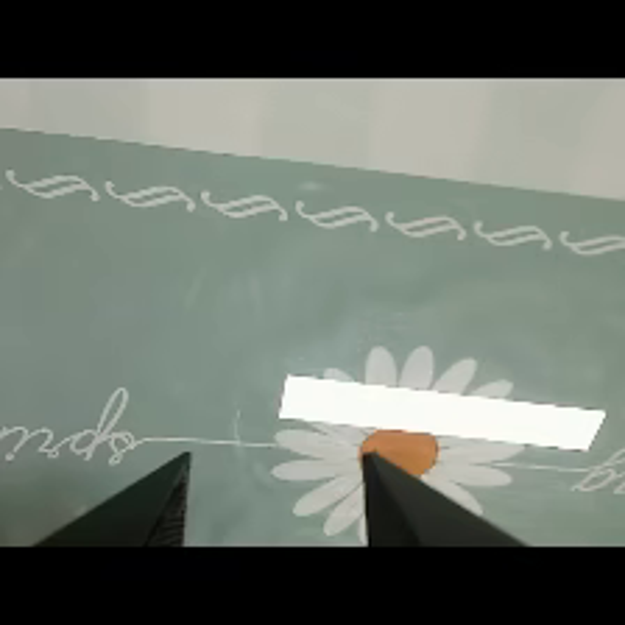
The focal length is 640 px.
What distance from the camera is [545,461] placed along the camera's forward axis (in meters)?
0.319

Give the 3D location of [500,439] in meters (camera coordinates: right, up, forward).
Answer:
(0.111, -0.044, 0.310)

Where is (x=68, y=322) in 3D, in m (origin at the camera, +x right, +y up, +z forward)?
(-0.084, 0.011, 0.266)

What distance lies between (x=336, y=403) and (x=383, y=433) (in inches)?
1.19

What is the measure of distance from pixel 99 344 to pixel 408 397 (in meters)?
0.140

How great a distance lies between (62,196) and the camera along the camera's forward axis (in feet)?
0.786

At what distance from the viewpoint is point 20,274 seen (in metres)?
0.254

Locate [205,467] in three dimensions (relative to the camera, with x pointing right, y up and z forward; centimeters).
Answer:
(-3.2, -5.8, 31.0)

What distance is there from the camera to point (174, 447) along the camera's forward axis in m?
0.303

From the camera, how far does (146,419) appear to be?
29.4cm

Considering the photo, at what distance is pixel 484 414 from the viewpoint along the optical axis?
301mm

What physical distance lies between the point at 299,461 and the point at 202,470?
4.8 cm

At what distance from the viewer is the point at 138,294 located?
0.857 feet

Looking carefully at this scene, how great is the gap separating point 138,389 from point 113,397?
1.2 cm

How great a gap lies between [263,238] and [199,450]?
110 mm

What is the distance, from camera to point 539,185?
24.6cm

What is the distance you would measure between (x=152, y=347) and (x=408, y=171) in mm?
127

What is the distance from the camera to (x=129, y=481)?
12.28 inches
